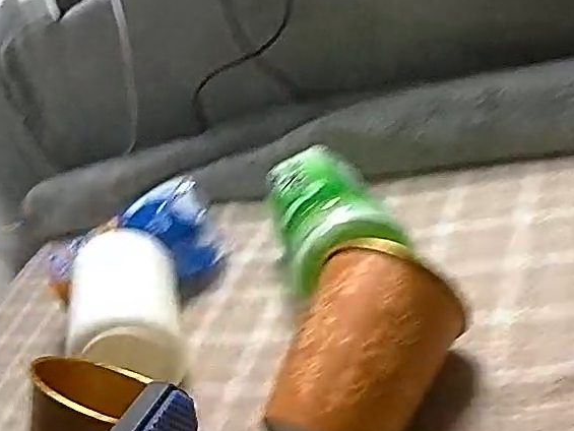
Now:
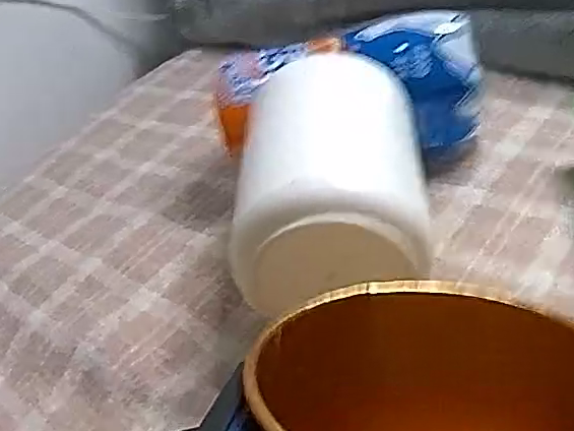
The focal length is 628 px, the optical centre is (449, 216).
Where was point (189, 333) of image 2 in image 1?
out of view
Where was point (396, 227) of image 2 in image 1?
[148, 329]
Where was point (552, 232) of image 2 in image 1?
[269, 304]
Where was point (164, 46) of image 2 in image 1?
[27, 246]
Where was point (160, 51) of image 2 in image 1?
[25, 251]
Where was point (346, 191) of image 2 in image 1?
[112, 316]
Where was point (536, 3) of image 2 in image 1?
[252, 142]
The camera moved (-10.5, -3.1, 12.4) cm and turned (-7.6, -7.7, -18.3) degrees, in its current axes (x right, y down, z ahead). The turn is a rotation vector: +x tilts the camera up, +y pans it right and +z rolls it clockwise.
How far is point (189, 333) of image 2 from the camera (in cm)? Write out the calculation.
In image 1: out of view, so can't triangulate
Depth ~ 23.0 cm
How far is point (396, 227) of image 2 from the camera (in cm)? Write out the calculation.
In image 1: (148, 329)
Lens distortion: too large to triangulate
Depth ~ 19.3 cm
